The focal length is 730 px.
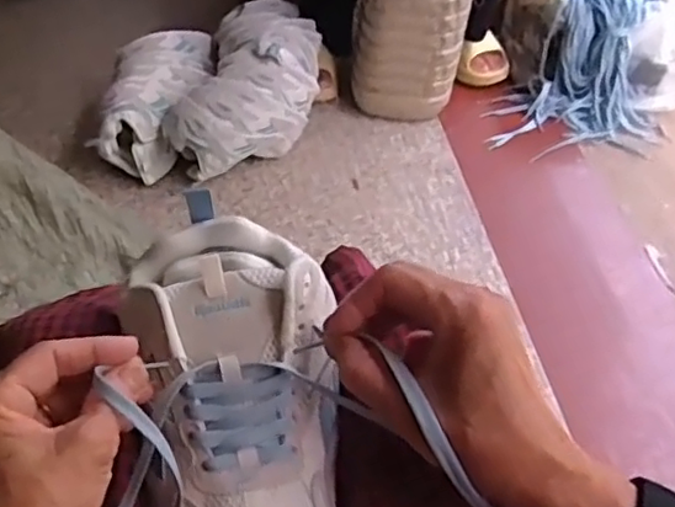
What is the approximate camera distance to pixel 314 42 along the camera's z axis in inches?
50.47

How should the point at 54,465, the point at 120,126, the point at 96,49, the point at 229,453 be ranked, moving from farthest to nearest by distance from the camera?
the point at 96,49
the point at 120,126
the point at 229,453
the point at 54,465

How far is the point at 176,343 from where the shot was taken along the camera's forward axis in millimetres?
379

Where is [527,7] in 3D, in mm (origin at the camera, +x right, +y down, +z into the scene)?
(341, -453, 1447)

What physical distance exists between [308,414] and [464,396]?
9.4cm

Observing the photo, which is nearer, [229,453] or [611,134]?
[229,453]

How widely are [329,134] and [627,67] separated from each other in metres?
0.520

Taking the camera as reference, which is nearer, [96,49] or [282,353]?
[282,353]

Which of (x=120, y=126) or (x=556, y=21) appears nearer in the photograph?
(x=120, y=126)

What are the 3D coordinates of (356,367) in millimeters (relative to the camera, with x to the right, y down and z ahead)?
(8, 56, 362)

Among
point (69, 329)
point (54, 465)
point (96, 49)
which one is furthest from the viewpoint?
point (96, 49)

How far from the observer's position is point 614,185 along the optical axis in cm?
128.9

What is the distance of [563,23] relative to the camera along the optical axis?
1373mm

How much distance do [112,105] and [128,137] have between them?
0.067 metres

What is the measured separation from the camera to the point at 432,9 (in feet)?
3.965

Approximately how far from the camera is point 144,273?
0.428 metres

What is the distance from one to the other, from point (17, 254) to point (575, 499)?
66.1cm

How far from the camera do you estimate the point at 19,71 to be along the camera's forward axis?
142.3 centimetres

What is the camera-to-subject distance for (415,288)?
0.355m

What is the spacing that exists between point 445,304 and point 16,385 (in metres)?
0.202

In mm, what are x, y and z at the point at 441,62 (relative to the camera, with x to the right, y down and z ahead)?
(168, -322, 1291)

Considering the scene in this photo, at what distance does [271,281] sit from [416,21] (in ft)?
3.064

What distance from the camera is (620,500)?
33.4cm
